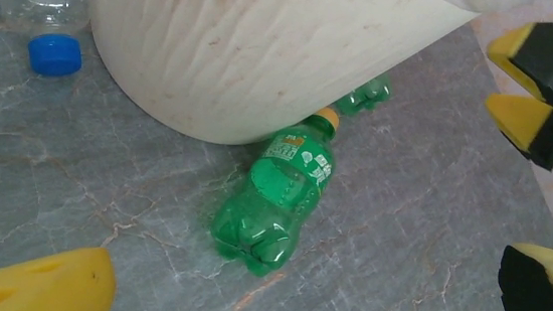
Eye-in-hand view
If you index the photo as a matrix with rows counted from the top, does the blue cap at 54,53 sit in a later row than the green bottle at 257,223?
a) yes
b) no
b)
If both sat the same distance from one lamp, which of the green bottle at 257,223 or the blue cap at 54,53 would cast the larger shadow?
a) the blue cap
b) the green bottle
b)
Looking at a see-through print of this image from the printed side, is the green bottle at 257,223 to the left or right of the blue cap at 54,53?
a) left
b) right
b)
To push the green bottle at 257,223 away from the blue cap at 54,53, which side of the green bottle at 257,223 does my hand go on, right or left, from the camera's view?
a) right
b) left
b)
